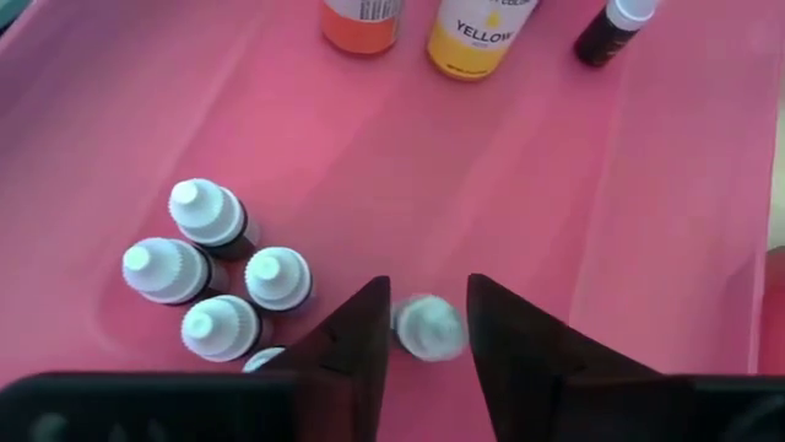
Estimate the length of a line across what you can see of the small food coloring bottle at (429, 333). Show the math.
True size ≈ 1.9 cm
Endpoints: (429, 295), (429, 361)
Size in the image = 361 - 295 = 66 px
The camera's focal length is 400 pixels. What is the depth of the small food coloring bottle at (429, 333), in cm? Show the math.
Distance = focal length · true size / size in the image = 400 · 1.9 / 66 = 11.5 cm
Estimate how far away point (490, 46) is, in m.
0.16
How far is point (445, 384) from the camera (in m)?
0.14
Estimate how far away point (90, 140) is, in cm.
14.7
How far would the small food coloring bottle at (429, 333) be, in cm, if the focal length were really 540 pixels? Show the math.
Distance = focal length · true size / size in the image = 540 · 1.9 / 66 = 15.5 cm
